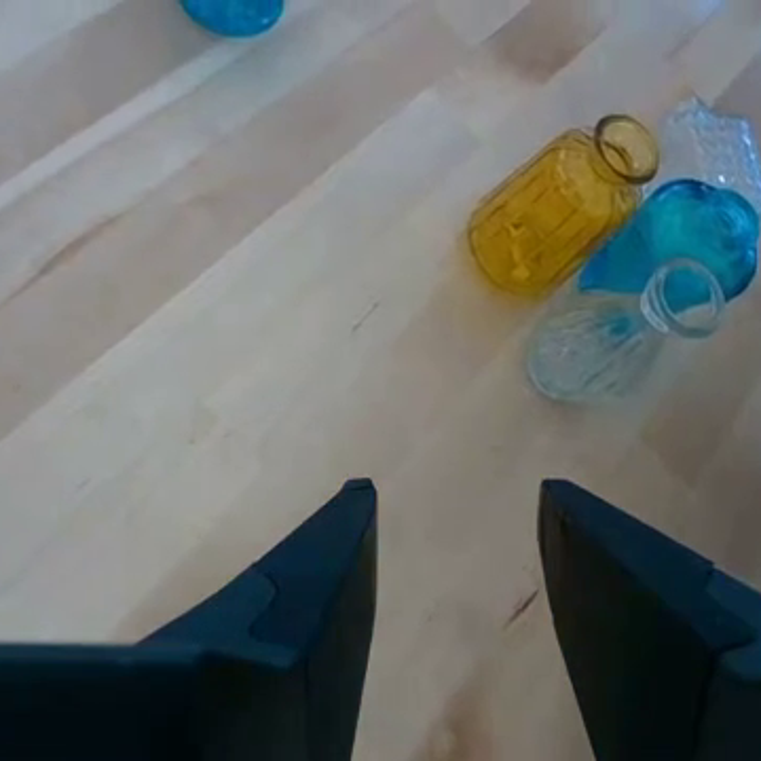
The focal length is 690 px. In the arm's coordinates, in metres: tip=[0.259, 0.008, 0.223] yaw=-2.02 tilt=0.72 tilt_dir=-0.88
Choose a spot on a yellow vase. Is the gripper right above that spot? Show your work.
Yellow vase: at (567, 199)
Spot straight below the gripper: (247, 564)
Error right in the image ~ 0.128 m
Error up in the image ~ 0.167 m
Image right, in the arm's axes = (cos(yaw), sin(yaw)) = (cos(-2.02), sin(-2.02)) = (-0.434, -0.901)
Image up, in the arm's axes = (-sin(yaw), cos(yaw)) = (0.901, -0.434)
Move = error right * image right + error up * image up = 0.128 * (-0.434, -0.901) + 0.167 * (0.901, -0.434) = (0.095, -0.188) m
Goal = tip + move = (0.259, 0.008) + (0.095, -0.188) = (0.354, -0.180) m
Length of the move = sqrt(0.095**2 + (-0.188)**2) = 0.211 m
Lined up (within 0.02 m)? 0.211 >= 0.02, so no
